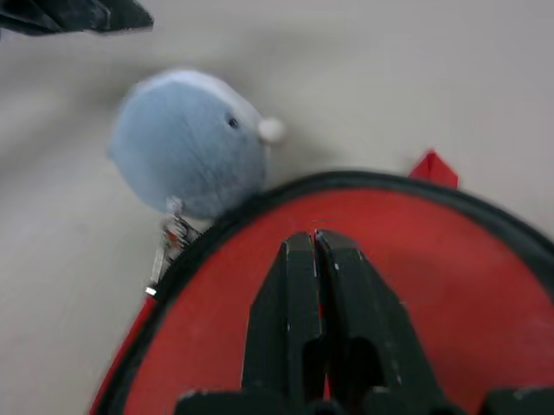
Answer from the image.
To pick up the small pale-blue plush toy near 191,142, how wide is it across in millimeters?
Answer:
73 millimeters
